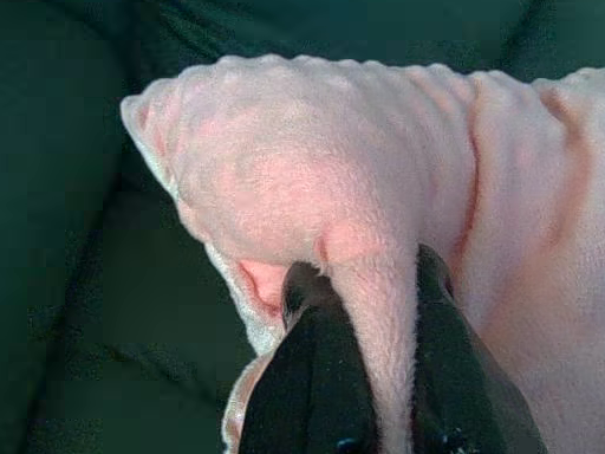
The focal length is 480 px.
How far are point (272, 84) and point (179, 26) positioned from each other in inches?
19.84

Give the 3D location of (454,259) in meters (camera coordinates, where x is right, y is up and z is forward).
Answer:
(0.036, -0.008, 0.109)

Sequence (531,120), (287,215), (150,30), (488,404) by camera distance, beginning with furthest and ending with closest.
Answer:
1. (150,30)
2. (531,120)
3. (287,215)
4. (488,404)

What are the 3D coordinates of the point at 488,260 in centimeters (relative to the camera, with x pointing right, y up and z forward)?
(4.3, -0.8, 10.8)

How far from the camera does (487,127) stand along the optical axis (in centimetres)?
13.0

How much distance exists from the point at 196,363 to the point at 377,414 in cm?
39.0

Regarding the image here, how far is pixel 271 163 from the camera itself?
0.302ft

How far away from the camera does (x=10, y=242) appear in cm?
35.5

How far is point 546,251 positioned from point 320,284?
0.066 m

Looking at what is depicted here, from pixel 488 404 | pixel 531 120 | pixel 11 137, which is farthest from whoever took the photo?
pixel 11 137

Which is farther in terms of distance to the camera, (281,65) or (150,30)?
(150,30)

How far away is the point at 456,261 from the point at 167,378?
0.354 meters

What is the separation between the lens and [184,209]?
0.422ft

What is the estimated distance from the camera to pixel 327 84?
0.120 metres

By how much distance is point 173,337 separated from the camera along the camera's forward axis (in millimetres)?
440

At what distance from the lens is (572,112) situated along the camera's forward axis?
0.460 feet

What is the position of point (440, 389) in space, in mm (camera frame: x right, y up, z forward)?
(17, -21, 58)

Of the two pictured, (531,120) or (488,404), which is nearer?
(488,404)

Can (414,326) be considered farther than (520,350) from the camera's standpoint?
No

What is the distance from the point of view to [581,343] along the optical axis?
9.3 cm

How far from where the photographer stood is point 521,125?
132 millimetres

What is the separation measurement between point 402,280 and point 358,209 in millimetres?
14
